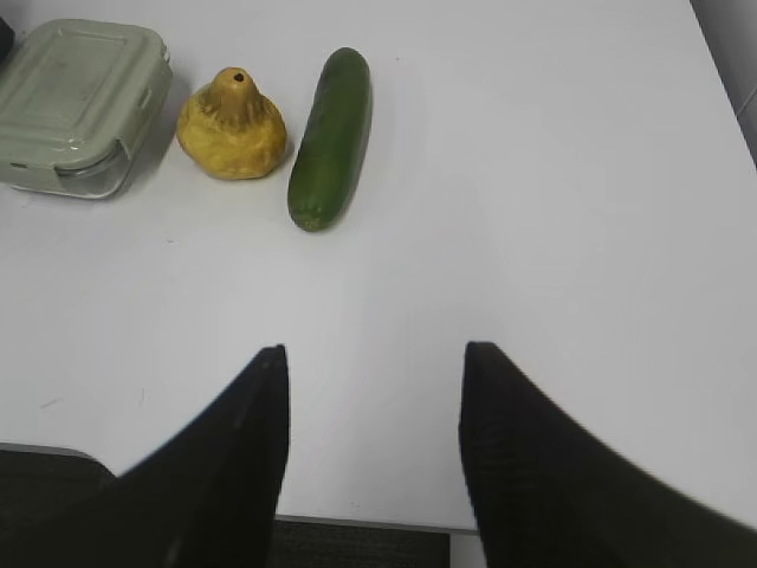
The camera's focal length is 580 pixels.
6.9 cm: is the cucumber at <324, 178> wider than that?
Nope
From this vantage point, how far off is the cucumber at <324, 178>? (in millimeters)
385
